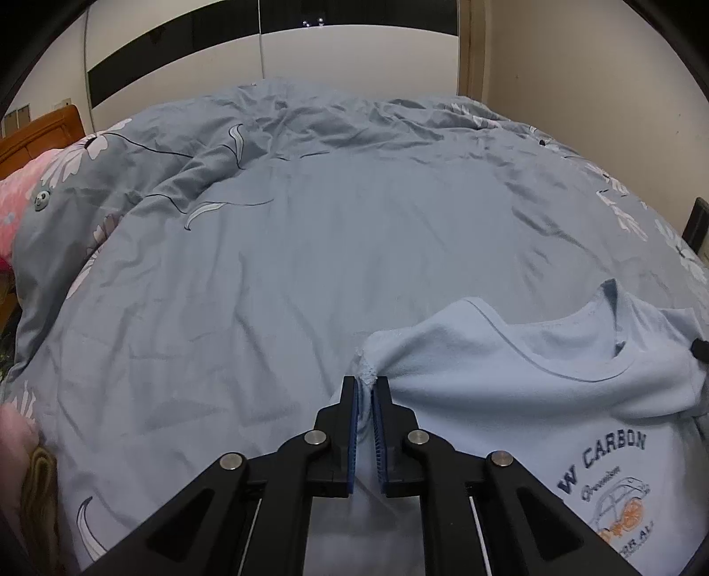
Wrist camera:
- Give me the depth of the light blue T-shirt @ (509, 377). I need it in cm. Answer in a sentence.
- The light blue T-shirt @ (509, 377) has a depth from the camera of 12.9 centimeters.
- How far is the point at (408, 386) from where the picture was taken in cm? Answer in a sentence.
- The distance from the camera to the point at (408, 386) is 12.7 centimeters.
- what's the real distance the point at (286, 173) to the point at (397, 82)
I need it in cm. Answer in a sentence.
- The 3D distance between the point at (286, 173) and the point at (397, 82) comes to 122.5 centimeters.
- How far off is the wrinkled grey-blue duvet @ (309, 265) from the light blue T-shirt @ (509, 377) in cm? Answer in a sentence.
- Measured in 3D, the distance from the light blue T-shirt @ (509, 377) to the wrinkled grey-blue duvet @ (309, 265) is 17.5 centimeters.
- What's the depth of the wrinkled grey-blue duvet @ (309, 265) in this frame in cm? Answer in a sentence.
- From where the picture was taken, the wrinkled grey-blue duvet @ (309, 265) is about 22.8 centimeters away.
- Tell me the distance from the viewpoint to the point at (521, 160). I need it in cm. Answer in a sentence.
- Measured from the camera, the point at (521, 160) is 37.9 centimeters away.
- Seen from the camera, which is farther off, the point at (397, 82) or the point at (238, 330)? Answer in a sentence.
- When the point at (397, 82) and the point at (238, 330) are compared by camera distance, the farther is the point at (397, 82).
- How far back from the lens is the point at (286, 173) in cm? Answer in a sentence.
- In camera coordinates, the point at (286, 173) has a depth of 37.2 centimeters.
